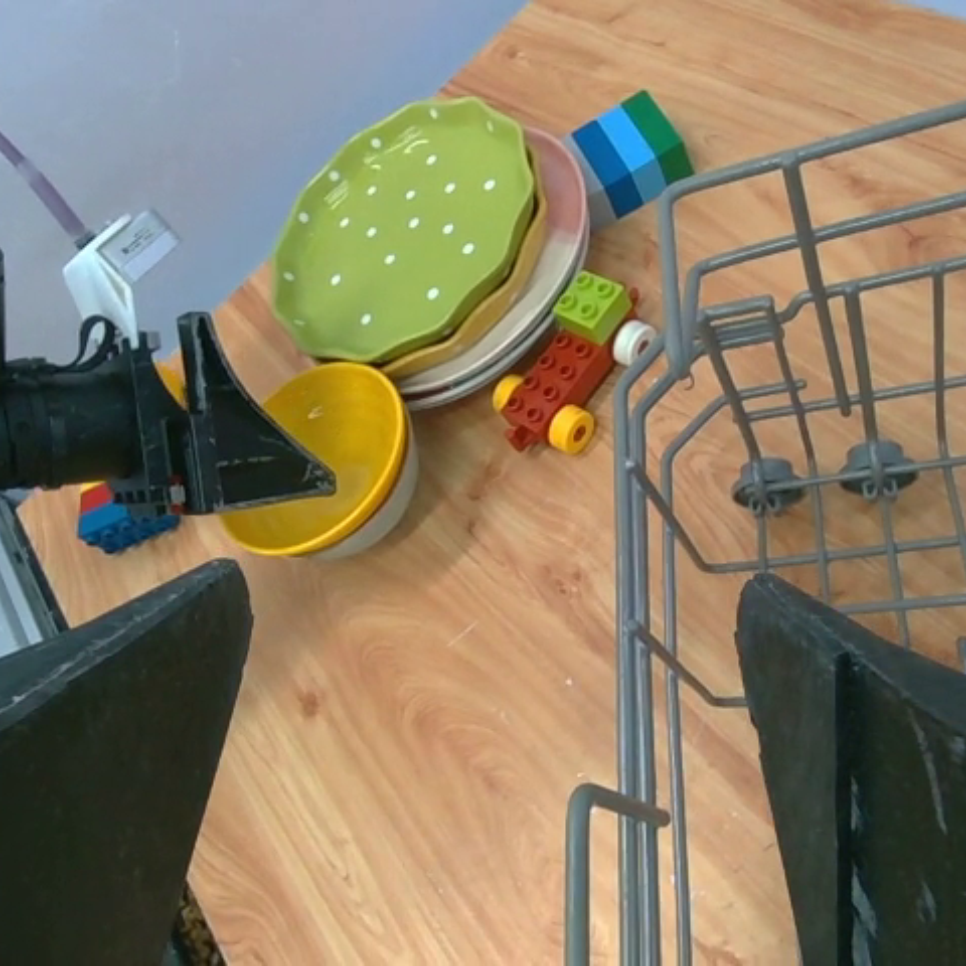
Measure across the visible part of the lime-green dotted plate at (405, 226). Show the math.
Actual size ≈ 19.2 cm
Opposite edges: (296, 339), (513, 121)
Size in pixels = √((513 − 296)² + (339 − 121)²) = 308 px
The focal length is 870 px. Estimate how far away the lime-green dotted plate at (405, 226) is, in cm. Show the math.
Distance = focal length × actual size / size in pixels = 870 × 19.2 / 308 = 54.2 cm
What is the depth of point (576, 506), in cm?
49.7
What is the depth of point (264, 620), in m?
0.549
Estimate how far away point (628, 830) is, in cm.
25.2
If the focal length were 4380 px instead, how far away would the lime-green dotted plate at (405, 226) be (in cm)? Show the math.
Distance = focal length × actual size / size in pixels = 4380 × 19.2 / 308 = 273.0 cm
